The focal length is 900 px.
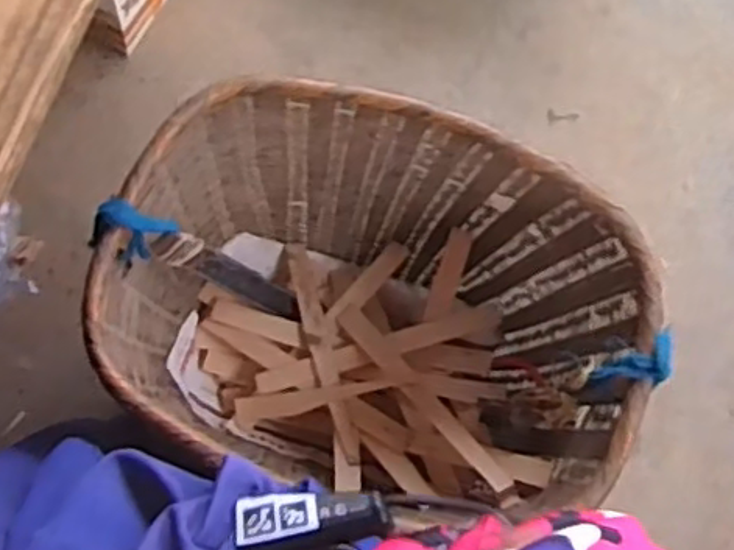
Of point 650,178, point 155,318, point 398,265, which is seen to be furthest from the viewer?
point 650,178

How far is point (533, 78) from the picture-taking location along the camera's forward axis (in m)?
1.041

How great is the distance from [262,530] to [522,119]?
0.735 meters

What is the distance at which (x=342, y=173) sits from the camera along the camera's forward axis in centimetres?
83.3

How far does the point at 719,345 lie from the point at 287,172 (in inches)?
19.52

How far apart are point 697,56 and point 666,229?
0.728 ft

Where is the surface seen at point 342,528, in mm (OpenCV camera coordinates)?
(-11, 109, 388)

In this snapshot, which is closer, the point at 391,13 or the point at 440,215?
the point at 440,215

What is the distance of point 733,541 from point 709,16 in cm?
59.2

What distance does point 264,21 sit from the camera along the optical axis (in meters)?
1.026

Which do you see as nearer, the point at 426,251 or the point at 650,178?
the point at 426,251

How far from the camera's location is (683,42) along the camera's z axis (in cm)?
108.6

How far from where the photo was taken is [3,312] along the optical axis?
914mm

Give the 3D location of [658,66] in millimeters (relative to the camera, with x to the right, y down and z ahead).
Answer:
(332, -240, 1074)

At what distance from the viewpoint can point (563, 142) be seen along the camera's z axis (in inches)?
40.80

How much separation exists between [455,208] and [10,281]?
0.405 metres

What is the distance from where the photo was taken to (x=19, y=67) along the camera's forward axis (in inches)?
18.70

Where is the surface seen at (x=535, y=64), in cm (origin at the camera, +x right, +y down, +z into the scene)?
(18.9, -23.8, 104.3)

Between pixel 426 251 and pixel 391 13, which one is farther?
pixel 391 13

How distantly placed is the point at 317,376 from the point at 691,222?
0.450m

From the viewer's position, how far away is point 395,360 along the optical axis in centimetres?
83.9

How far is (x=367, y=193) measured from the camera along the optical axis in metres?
0.847

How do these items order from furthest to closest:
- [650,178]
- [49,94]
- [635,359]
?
1. [650,178]
2. [635,359]
3. [49,94]
